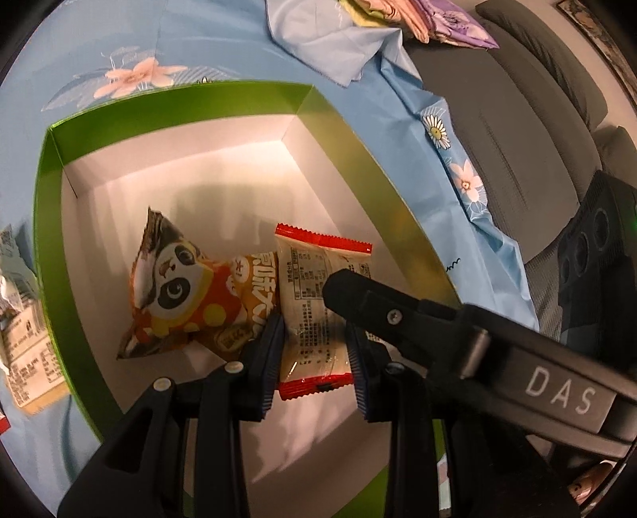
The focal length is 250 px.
1. Depth of the point at (306, 181) minus depth of the point at (123, 232)? [cm] Round it. Reply in plain English.
About 9 centimetres further away.
2. What's the 3D distance the point at (215, 254) to the point at (123, 232)? [cm] Round it. Reply in plain English.
Just about 7 centimetres.
3. quick check: the point at (251, 381) or the point at (339, 292) closer to cam? Reply in plain English.
That would be the point at (251, 381).
